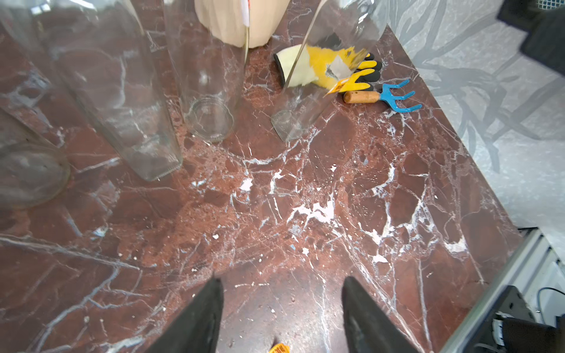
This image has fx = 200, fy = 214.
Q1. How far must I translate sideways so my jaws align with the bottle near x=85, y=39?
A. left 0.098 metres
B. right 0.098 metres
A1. A

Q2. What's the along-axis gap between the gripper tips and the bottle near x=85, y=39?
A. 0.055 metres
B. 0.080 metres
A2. A

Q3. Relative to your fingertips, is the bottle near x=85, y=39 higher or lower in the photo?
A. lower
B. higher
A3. B

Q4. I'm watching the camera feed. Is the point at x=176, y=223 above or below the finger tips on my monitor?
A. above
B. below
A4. A

